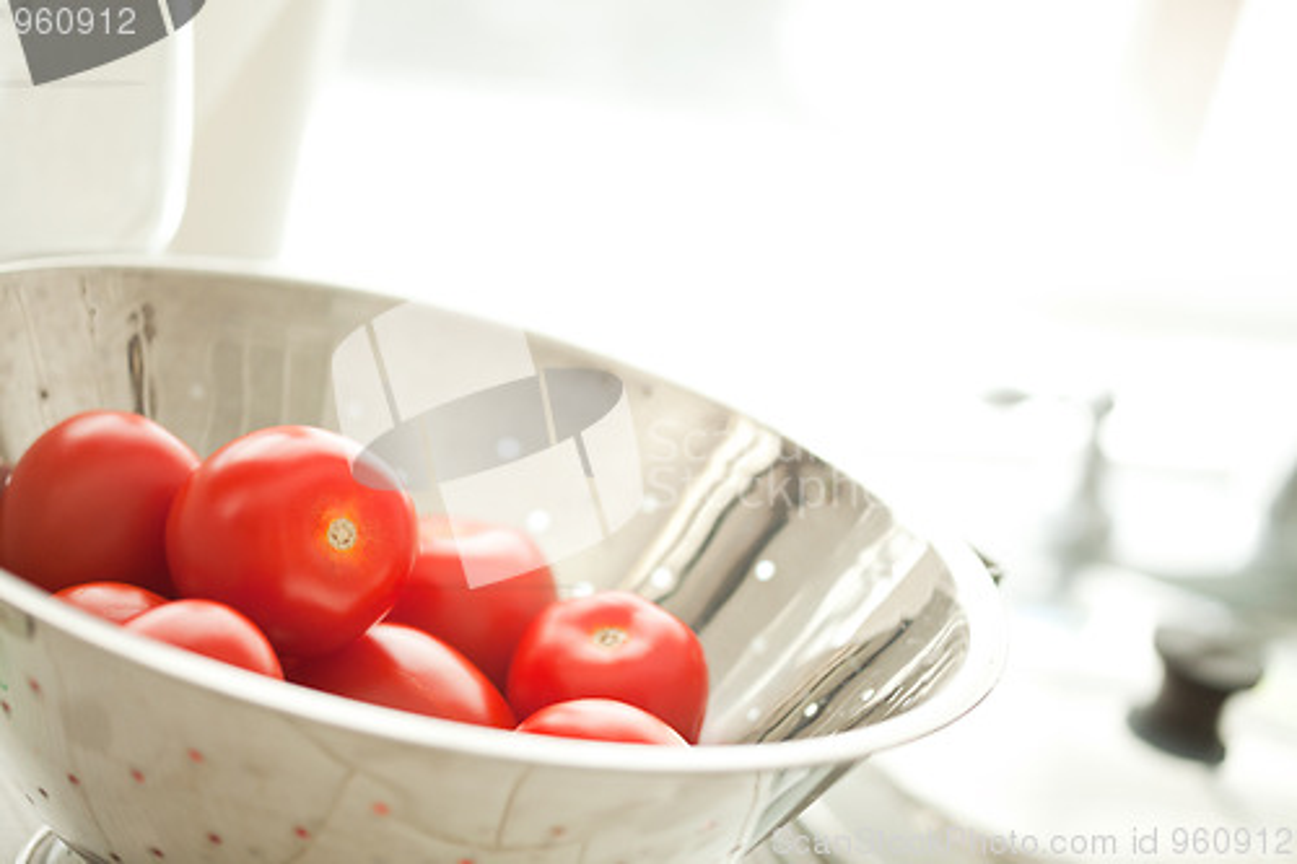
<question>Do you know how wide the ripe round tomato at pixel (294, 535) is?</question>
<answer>Approximately 62 millimetres.</answer>
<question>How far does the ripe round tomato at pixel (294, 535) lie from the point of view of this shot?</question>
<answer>The camera is 540 millimetres from the ripe round tomato at pixel (294, 535).</answer>
